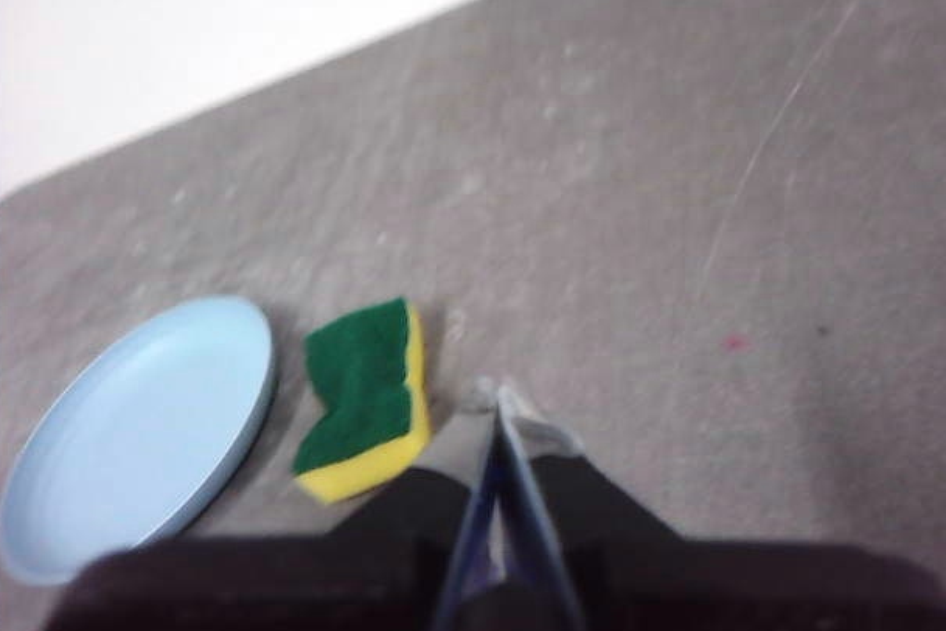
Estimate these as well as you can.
**What is the depth value of the cloth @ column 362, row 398?**
about 351 millimetres

**Is the plate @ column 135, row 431 less than 900 millimetres away from the gripper tips or not?**
yes

**Horizontal alignment with the cloth requires moving which way, left or right?**
left

